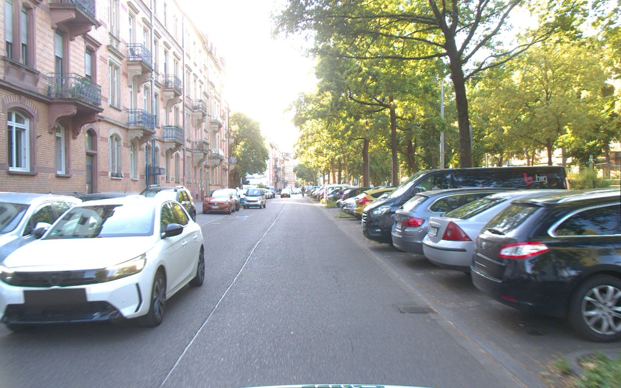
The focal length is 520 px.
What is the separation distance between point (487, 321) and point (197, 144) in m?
45.3

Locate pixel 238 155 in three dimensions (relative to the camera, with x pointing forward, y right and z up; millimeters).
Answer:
(76703, -11302, 4973)

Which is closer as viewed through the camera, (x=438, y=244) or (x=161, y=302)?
(x=161, y=302)

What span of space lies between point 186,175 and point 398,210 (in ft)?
123

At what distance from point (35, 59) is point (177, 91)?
65.5 ft

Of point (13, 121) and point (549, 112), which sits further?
point (549, 112)

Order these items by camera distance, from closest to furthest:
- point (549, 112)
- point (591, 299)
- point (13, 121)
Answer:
point (591, 299) < point (13, 121) < point (549, 112)

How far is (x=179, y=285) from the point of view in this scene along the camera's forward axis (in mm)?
7085

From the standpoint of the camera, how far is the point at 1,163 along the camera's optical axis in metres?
17.2

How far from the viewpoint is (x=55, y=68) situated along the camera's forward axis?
837 inches

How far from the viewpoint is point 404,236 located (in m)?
10.5

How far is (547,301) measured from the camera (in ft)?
17.3

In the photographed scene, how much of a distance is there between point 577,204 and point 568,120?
25644 mm

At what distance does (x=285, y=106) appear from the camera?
41.3m

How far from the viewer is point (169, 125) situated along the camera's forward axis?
38277 mm

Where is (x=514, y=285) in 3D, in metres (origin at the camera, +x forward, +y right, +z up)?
(5.46, 2.08, -0.94)

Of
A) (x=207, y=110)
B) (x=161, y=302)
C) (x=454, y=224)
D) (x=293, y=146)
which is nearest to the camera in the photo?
(x=161, y=302)

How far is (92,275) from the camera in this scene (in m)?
5.55

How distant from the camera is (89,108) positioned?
72.0 feet

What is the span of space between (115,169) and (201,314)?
23.7 meters

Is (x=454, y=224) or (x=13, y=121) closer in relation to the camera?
(x=454, y=224)

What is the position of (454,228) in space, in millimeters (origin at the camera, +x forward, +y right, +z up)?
(7987, 2129, -550)

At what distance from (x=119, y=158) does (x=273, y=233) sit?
577 inches
